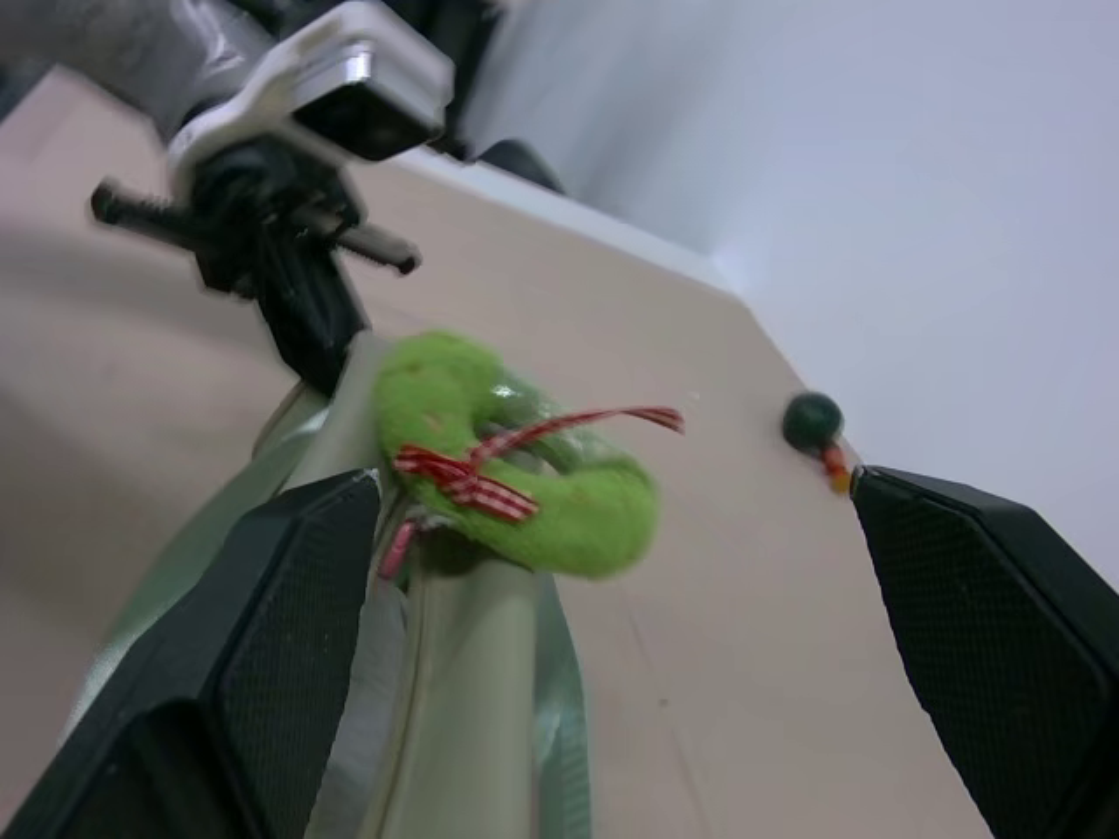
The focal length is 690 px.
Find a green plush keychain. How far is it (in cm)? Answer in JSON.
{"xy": [584, 520], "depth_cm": 17.0}
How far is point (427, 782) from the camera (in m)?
0.13
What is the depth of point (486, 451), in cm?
17.2
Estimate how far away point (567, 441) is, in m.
0.19
